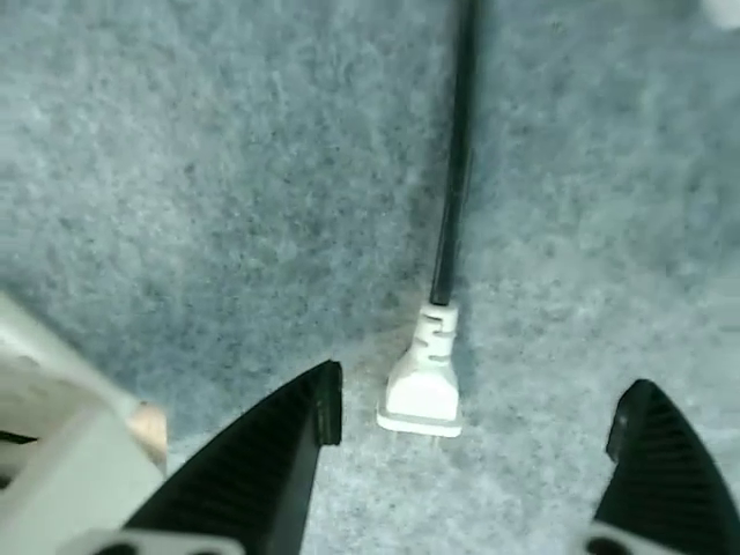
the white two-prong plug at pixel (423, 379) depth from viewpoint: 14 centimeters
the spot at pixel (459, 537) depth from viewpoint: 18 centimeters
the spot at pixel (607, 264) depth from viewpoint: 13 centimeters
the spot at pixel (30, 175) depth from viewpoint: 13 centimeters
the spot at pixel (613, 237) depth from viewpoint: 13 centimeters
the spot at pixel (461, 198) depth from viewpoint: 13 centimeters
